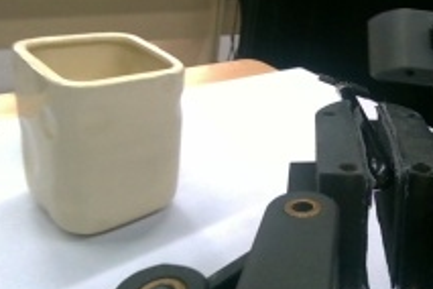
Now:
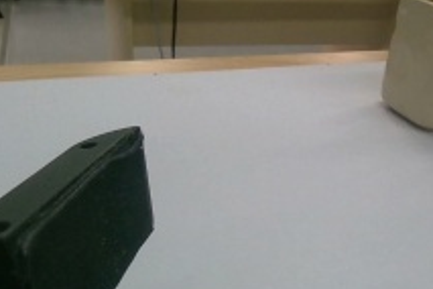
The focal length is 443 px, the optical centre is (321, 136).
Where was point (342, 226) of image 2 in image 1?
out of view
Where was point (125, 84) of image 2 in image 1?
out of view
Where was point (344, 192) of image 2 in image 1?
out of view
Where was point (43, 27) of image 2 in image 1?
out of view
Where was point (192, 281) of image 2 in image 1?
out of view
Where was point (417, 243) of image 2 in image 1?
out of view
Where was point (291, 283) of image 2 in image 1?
out of view
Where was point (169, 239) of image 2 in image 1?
out of view
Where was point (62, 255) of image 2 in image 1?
on the gripper
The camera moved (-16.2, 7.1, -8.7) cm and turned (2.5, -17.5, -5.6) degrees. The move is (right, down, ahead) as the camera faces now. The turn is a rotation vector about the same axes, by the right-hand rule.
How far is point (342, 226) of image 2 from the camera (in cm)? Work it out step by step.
Match in image 1: out of view, so can't triangulate
Depth ≈ 25.9 cm
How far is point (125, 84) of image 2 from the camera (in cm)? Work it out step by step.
Match in image 1: out of view, so can't triangulate
Depth ≈ 38.8 cm
